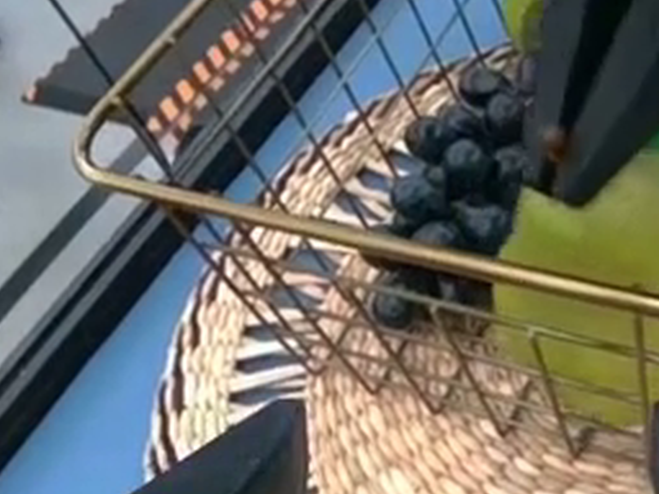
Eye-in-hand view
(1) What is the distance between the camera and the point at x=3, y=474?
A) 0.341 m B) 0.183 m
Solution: A) 0.341 m
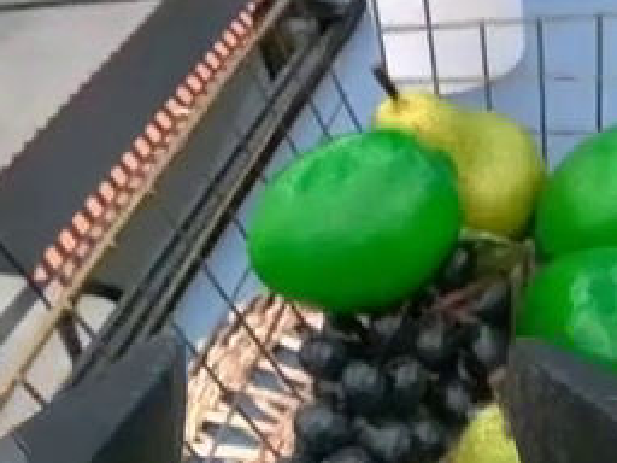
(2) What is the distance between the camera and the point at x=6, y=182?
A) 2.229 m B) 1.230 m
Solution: A) 2.229 m
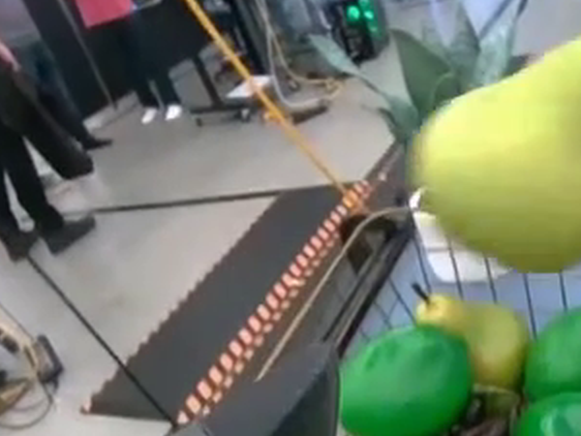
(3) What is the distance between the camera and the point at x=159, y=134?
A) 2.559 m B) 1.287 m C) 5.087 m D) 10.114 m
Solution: C) 5.087 m
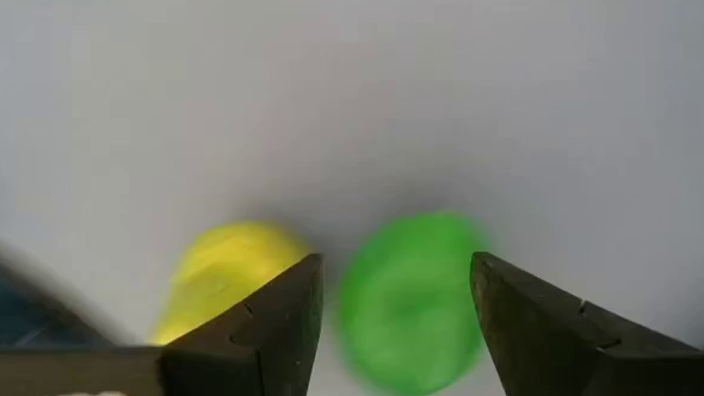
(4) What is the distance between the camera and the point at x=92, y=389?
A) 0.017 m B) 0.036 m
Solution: B) 0.036 m
